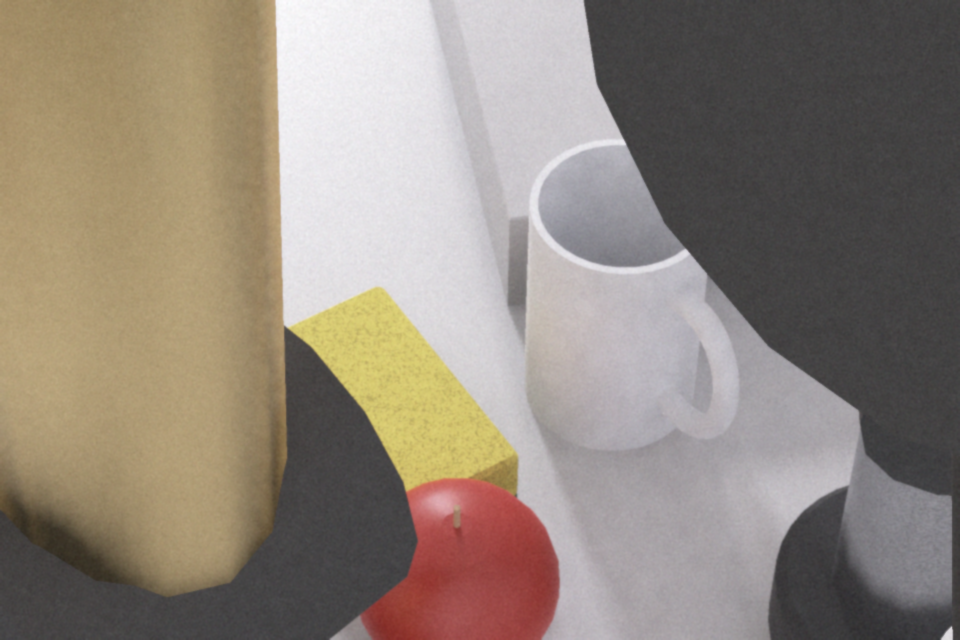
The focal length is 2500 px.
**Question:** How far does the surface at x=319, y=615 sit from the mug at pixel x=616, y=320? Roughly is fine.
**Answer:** 239 millimeters

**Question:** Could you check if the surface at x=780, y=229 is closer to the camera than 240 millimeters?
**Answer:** No

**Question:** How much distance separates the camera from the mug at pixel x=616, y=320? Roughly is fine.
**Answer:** 930 millimeters

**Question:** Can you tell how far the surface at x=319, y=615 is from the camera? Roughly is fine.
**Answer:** 729 millimeters

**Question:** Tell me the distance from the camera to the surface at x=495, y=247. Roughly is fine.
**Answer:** 1050 millimeters

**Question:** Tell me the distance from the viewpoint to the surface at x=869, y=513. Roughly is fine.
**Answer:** 853 millimeters

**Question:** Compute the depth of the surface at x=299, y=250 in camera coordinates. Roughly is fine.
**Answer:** 1058 millimeters

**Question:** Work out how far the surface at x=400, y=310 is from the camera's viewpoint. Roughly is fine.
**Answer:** 997 millimeters

